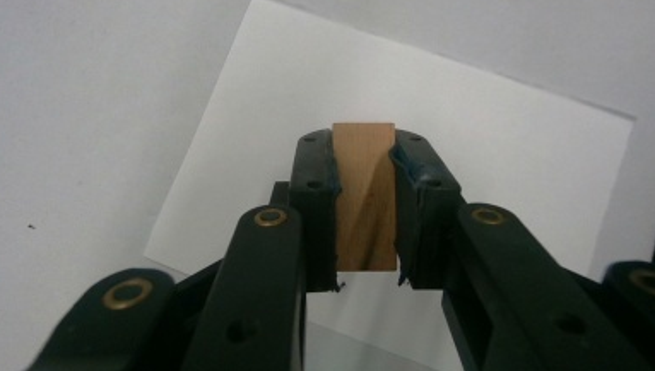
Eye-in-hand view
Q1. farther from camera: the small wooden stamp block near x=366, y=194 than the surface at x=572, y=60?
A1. no

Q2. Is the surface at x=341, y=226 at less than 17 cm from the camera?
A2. yes

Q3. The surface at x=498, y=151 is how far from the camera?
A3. 13.0 cm

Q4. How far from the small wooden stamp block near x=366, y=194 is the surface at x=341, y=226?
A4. 1.1 cm

